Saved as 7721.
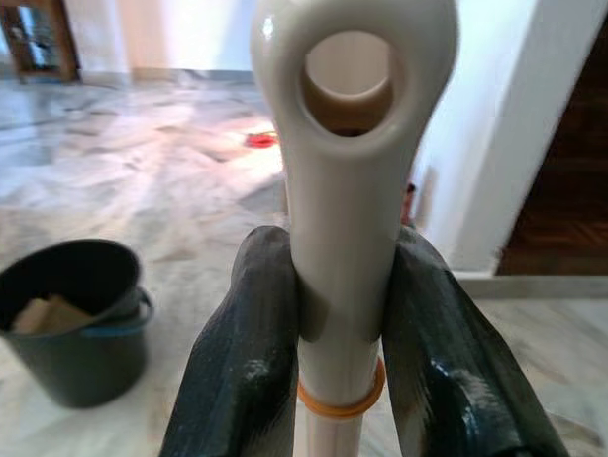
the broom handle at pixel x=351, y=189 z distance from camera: 6.4cm.
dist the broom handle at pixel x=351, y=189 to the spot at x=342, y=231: 0.9cm.
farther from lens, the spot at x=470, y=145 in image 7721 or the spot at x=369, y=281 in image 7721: The spot at x=470, y=145 in image 7721.
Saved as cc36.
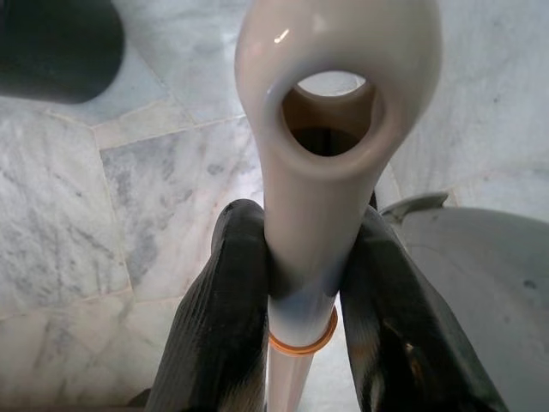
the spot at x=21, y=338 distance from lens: 81.1cm.
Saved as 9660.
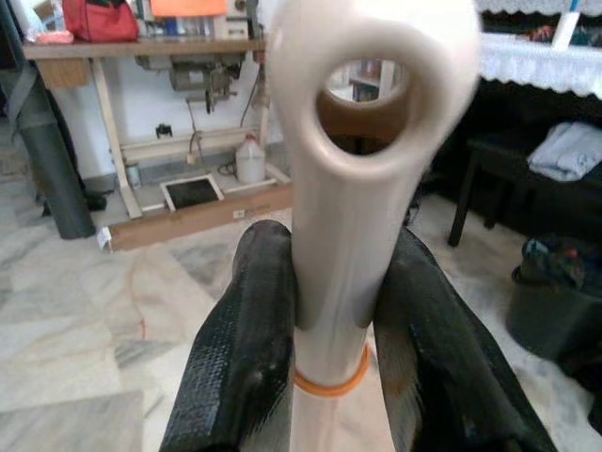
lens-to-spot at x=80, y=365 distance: 101.6cm.
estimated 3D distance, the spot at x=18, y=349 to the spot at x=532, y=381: 138.9cm.
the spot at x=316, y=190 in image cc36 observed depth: 6.2cm.
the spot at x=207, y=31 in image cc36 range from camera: 63.2cm.
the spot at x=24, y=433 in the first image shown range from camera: 81.3cm.
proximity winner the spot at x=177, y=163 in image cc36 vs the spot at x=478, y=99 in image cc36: The spot at x=478, y=99 in image cc36.
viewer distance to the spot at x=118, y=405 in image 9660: 93.2cm.
